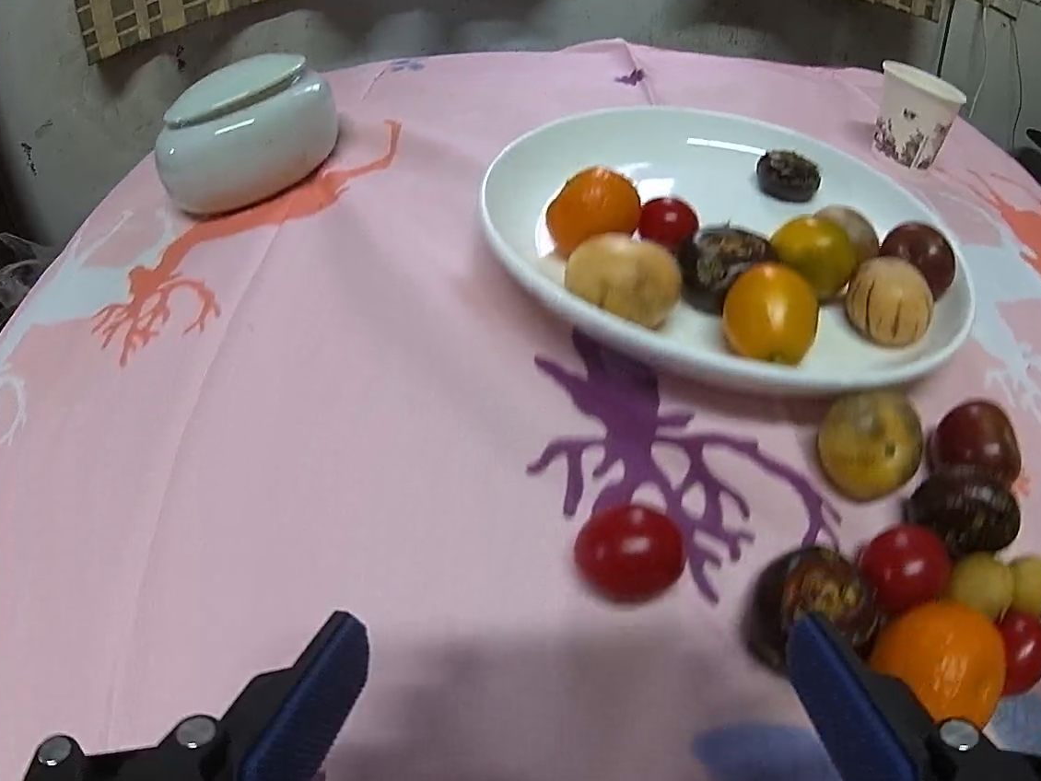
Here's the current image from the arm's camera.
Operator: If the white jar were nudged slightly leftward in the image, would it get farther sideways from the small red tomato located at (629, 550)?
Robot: Yes.
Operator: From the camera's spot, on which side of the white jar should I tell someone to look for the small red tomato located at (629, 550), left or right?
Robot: Right.
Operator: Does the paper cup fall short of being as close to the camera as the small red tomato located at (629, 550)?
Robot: Yes.
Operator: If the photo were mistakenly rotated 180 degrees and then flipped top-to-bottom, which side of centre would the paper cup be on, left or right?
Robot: Left.
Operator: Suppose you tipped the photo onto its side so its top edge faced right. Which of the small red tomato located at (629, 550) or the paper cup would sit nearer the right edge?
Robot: The paper cup.
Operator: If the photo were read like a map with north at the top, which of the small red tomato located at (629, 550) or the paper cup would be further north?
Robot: The paper cup.
